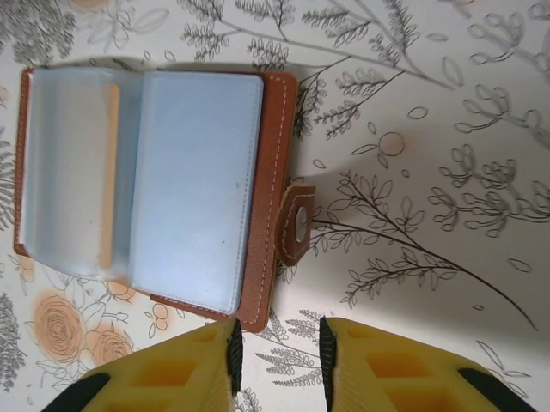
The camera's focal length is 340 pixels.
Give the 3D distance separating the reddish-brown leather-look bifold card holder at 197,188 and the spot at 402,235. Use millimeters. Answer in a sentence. The spot at 402,235 lies at a distance from the reddish-brown leather-look bifold card holder at 197,188 of about 83 mm.
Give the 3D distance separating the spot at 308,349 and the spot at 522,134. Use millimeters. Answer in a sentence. The spot at 522,134 lies at a distance from the spot at 308,349 of about 111 mm.
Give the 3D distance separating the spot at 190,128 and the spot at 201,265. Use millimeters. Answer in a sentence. The spot at 201,265 lies at a distance from the spot at 190,128 of about 57 mm.
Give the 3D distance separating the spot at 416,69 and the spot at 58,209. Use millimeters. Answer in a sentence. The spot at 58,209 lies at a distance from the spot at 416,69 of about 173 mm.
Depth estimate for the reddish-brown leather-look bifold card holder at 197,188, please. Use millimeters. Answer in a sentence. The z-distance from the camera to the reddish-brown leather-look bifold card holder at 197,188 is 139 mm.
